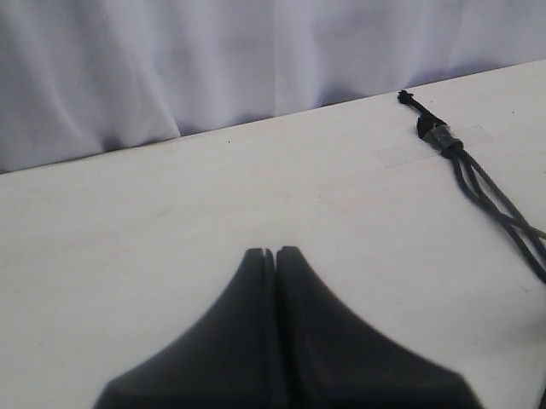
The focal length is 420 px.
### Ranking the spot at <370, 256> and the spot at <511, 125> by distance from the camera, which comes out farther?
The spot at <511, 125>.

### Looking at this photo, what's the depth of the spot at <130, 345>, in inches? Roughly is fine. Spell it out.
Fifteen inches.

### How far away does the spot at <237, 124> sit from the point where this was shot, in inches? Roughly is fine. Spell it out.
Twenty-three inches.

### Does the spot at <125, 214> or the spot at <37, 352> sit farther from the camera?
The spot at <125, 214>.

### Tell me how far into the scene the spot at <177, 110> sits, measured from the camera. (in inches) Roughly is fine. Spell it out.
Twenty-one inches.

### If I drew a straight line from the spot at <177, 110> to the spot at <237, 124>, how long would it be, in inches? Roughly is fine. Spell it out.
Three inches.

